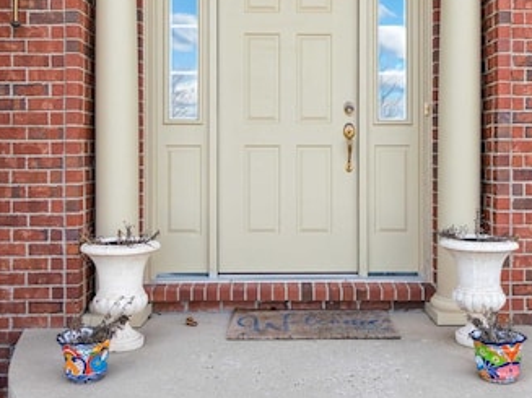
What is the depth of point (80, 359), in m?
2.695
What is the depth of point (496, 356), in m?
2.693
